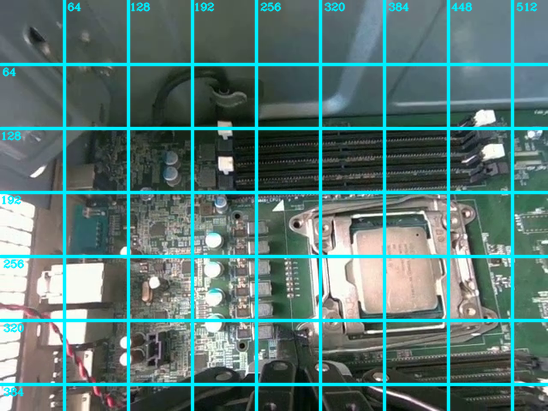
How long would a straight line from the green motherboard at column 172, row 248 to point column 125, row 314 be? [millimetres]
40
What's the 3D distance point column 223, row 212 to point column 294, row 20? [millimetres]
99
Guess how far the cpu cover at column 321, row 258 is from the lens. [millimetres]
175
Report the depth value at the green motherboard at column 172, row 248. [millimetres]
180
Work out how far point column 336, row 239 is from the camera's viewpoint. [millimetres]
175
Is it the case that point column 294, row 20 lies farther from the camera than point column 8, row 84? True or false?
true
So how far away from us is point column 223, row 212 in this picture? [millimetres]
185
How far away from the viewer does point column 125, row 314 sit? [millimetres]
171
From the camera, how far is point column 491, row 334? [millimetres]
171
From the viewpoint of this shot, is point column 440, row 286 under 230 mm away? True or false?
true
